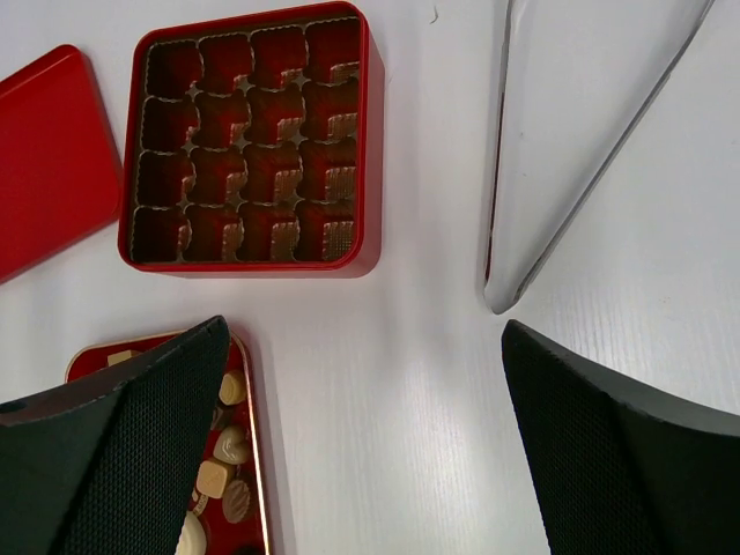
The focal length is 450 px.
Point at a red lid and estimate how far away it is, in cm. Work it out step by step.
Location: (60, 164)
Edge pixels: (60, 46), (60, 250)
Size in pixels = 250 - 46 = 204 px
Actual size ≈ 19.2 cm
Depth = focal length * actual size / size in pixels = 450 * 19.2 / 204 = 42.4 cm
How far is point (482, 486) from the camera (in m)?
0.299
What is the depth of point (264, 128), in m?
0.338
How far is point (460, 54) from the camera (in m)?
0.333
